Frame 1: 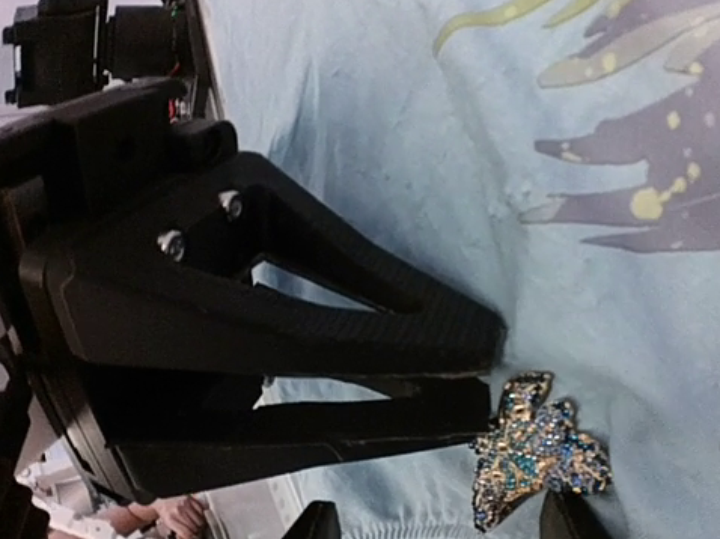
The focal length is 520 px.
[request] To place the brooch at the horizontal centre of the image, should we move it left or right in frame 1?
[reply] left
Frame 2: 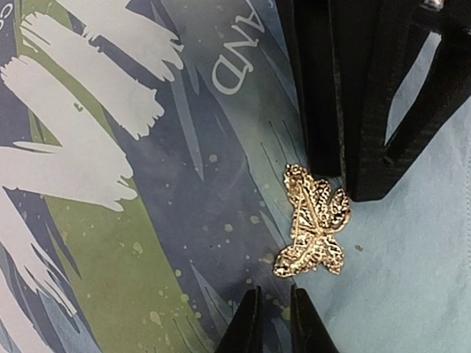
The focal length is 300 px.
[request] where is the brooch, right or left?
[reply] right
